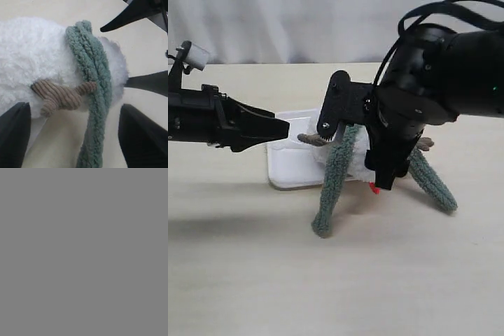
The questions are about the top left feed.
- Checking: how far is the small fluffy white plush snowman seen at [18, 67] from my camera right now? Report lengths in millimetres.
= 193
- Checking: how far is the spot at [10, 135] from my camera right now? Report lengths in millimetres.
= 86
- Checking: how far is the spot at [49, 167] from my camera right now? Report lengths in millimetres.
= 260
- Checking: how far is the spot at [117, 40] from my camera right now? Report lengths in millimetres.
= 598
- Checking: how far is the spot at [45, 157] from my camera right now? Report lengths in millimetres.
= 264
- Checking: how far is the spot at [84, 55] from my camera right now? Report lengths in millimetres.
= 188
